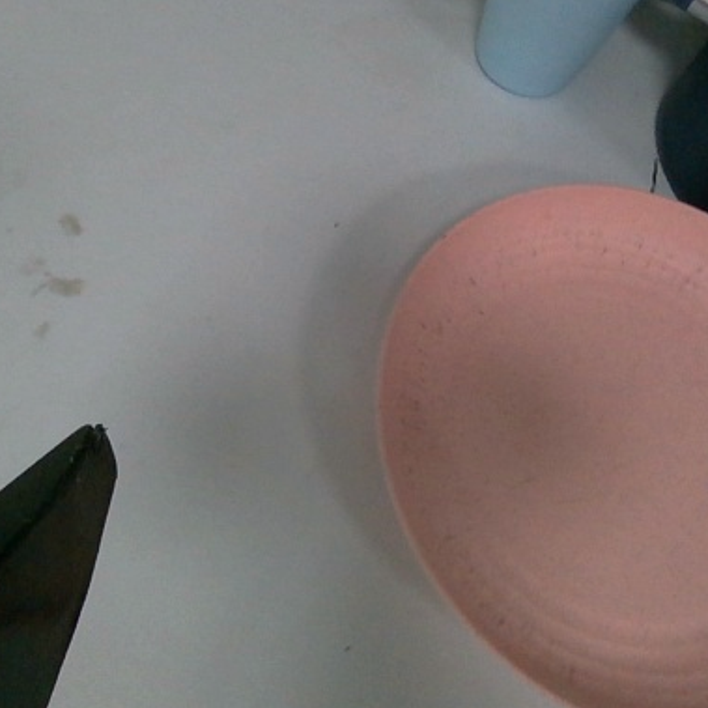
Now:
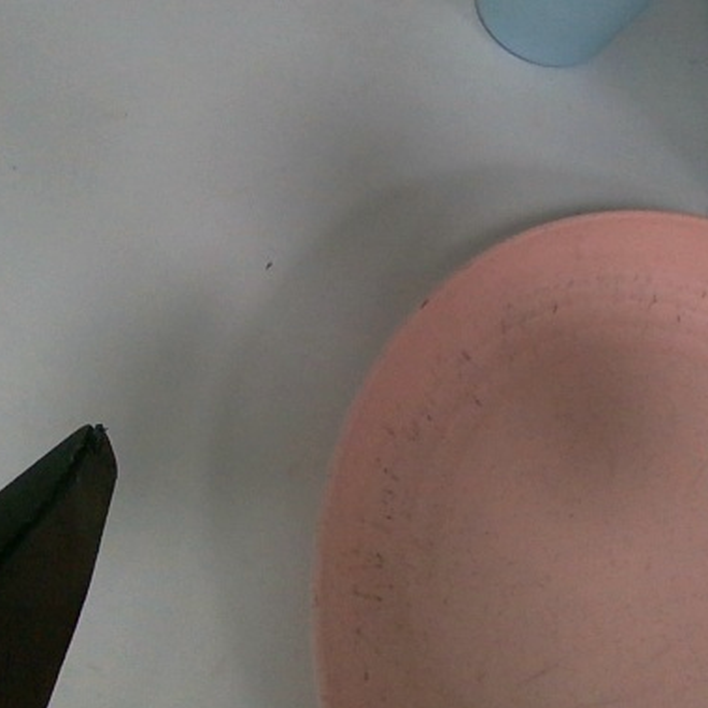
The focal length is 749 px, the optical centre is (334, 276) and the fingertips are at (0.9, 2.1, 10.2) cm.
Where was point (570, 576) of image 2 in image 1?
[547, 422]
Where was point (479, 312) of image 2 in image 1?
[480, 252]
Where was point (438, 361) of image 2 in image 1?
[453, 283]
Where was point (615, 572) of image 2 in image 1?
[578, 422]
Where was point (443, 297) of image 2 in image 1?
[455, 237]
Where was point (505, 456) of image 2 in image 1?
[501, 347]
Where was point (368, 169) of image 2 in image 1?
[405, 164]
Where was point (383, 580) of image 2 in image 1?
[420, 418]
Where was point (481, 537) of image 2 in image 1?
[485, 396]
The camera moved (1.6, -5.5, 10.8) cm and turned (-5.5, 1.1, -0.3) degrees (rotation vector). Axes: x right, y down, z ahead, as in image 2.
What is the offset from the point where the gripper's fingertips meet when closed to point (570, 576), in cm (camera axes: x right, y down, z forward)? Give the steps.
Same point in image 1: (547, 422)
Lens distortion: small
Without the rotation = (547, 422) rotated by (5.5, -1.1, 0.3) degrees = (528, 349)
Parallax in y = 349 − 576 = -227 px
Pixels from centre = 349 − 276 = 73 px
Depth = (focal length × move down − pixels from centre × move ahead) / parallax = (749 × (-5.5) − 73 × 10.8) / (-227) = (-4119.5 − 788.4) / (-227) = -4907.9 / (-227) = 21.6 cm
Right of the camera = (x − centre x) × depth / focal length = (570 − 334) × 21.6 / 749 = 6.8 cm
Down from the camera = (y − centre y) × depth / focal length = (576 − 276) × 21.6 / 749 = 8.7 cm
Offset = (right, down, depth) − fingertips = (6.8, 8.7, 21.6) − (0.9, 2.1, 10.2) = (5.9, 6.6, 11.4) cm
Between the fingers? no
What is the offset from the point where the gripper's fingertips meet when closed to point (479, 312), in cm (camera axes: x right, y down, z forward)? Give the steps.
Same point in image 1: (480, 252)
Lens distortion: small
Without the rotation = (480, 252) rotated by (5.5, -1.1, 0.3) degrees = (466, 181)
Parallax in y = 181 − 312 = -131 px
Pixels from centre = 181 − 276 = -95 px
Depth = (focal length × move down − pixels from centre × move ahead) / parallax = (749 × (-5.5) − (-95) × 10.8) / (-131) = (-4119.5 − (-1026)) / (-131) = -3093.5 / (-131) = 23.6 cm
Right of the camera = (x − centre x) × depth / focal length = (479 − 334) × 23.6 / 749 = 4.6 cm
Down from the camera = (y − centre y) × depth / focal length = (312 − 276) × 23.6 / 749 = 1.1 cm
Offset = (right, down, depth) − fingertips = (4.6, 1.1, 23.6) − (0.9, 2.1, 10.2) = (3.7, -1.0, 13.4) cm
Between the fingers? no
